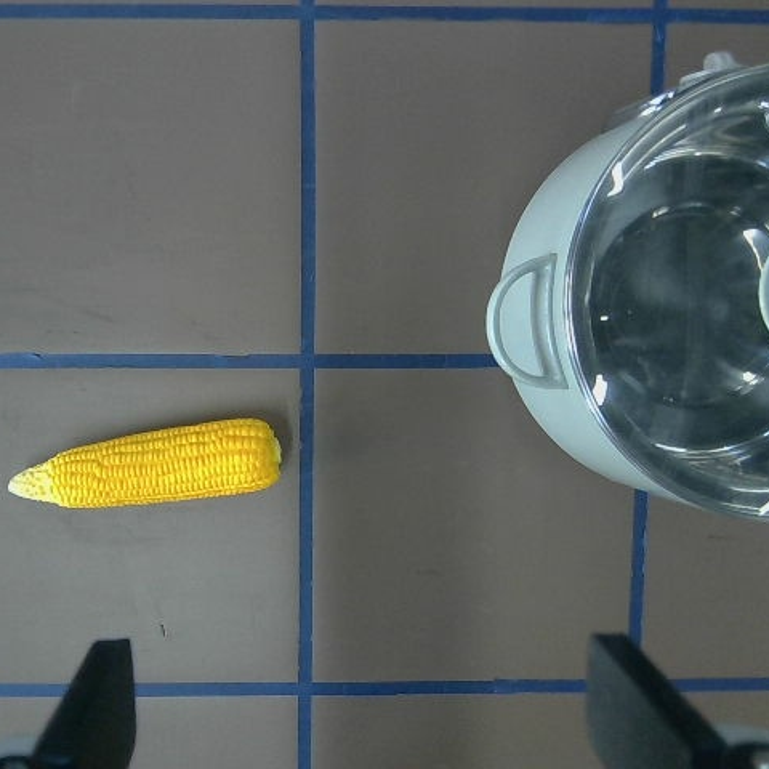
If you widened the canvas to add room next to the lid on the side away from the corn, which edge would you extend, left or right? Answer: right
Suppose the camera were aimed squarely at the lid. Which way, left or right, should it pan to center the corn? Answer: left
